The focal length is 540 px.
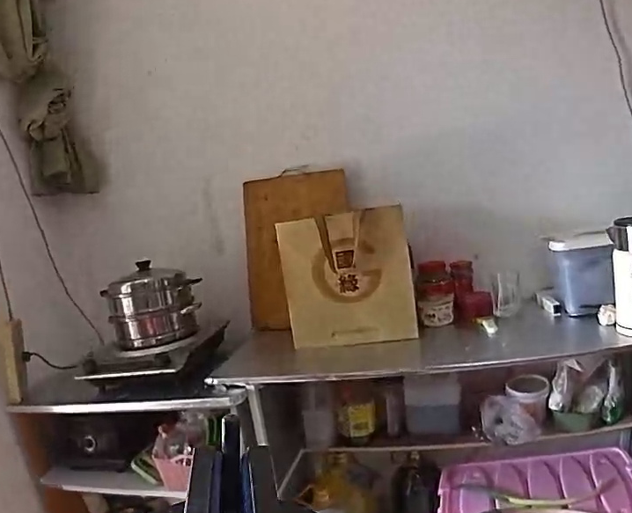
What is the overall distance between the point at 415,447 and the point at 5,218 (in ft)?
4.447

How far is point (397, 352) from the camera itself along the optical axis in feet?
3.991

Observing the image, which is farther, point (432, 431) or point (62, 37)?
point (62, 37)

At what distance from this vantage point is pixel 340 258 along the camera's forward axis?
1294mm

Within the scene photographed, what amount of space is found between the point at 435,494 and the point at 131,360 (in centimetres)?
94.2

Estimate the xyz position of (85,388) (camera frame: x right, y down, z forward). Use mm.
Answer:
(-619, 352, 1338)

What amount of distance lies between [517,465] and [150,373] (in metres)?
0.994

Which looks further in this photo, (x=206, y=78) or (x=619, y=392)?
(x=206, y=78)

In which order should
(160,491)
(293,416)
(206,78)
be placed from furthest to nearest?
(206,78) > (293,416) > (160,491)

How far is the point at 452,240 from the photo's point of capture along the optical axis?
1501 millimetres

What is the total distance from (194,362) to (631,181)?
4.367ft

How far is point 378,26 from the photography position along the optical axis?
1.472m

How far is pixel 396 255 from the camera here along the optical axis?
1281 mm

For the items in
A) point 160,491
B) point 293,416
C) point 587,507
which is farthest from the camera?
point 293,416

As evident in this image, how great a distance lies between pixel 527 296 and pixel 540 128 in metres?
0.469

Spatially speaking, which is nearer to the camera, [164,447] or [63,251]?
[164,447]

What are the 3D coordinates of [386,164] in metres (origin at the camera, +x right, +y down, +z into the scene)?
(0.205, -0.263, 1.522)

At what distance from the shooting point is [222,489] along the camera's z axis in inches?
3.78

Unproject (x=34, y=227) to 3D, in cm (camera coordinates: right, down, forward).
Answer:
(-86.1, -10.9, 151.7)

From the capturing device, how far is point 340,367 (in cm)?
117.2

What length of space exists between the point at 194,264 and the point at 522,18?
1256 mm

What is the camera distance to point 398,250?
4.197ft

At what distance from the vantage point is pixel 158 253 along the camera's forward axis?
66.35 inches
